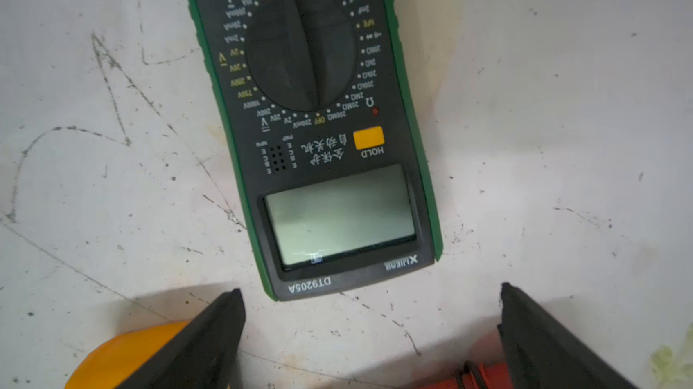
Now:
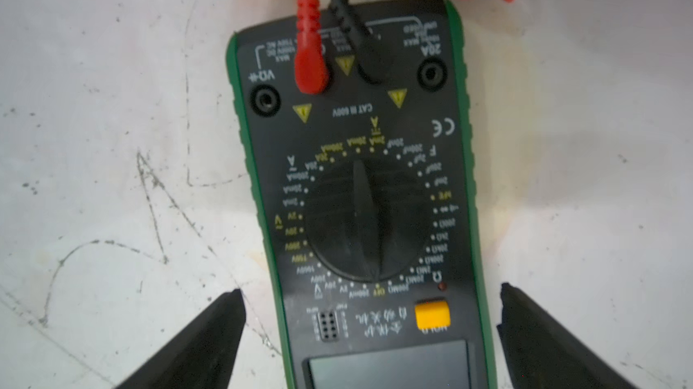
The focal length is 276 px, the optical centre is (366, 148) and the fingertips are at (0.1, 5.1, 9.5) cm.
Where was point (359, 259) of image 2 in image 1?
[298, 89]
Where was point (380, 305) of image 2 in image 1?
[322, 134]
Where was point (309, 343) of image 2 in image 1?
[261, 178]
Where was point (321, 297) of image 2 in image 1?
[269, 130]
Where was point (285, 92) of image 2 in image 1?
out of view
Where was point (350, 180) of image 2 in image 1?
[282, 12]
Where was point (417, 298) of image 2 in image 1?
[354, 124]
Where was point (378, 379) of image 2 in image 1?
[328, 210]
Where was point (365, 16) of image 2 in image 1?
out of view
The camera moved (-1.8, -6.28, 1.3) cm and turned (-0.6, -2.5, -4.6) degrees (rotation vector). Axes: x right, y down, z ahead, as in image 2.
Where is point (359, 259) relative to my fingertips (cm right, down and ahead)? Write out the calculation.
In image 1: (298, 89)
Lens distortion: small
With the camera's turn undone = (298, 89) rotated by (0.6, 2.5, 4.6) degrees = (315, 82)
Parallax in y = 82 − 259 = -177 px
Pixels from centre = 82 − 148 = -66 px
Depth = (focal length × move down − pixels from centre × move ahead) / parallax = (276 × (-6.28) − (-66) × 1.3) / (-177) = (-1733.28 − (-85.8)) / (-177) = -1647.48 / (-177) = 9.3 cm
Right of the camera ≈ -0.3 cm
Down from the camera ≈ 3.5 cm
Offset = (right, down, depth) − fingertips = (-0.3, 3.5, 9.3) − (0.1, 5.1, 9.5) = (-0.4, -1.6, -0.2) cm
Would the fingertips close on that exact spot? maybe
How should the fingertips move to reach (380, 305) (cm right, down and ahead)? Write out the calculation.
In image 1: (322, 134)
Lens distortion: small
With the camera's turn undone = (322, 134) rotated by (0.6, 2.5, 4.6) degrees = (336, 128)
Parallax in y = 128 − 305 = -177 px
Pixels from centre = 128 − 148 = -20 px
Depth = (focal length × move down − pixels from centre × move ahead) / parallax = (276 × (-6.28) − (-20) × 1.3) / (-177) = (-1733.28 − (-26)) / (-177) = -1707.28 / (-177) = 9.6 cm
Right of the camera ≈ 0.5 cm
Down from the camera ≈ 5.1 cm
Offset = (right, down, depth) − fingertips = (0.5, 5.1, 9.6) − (0.1, 5.1, 9.5) = (0.4, 0.0, 0.1) cm
Would the fingertips close on that exact spot? yes
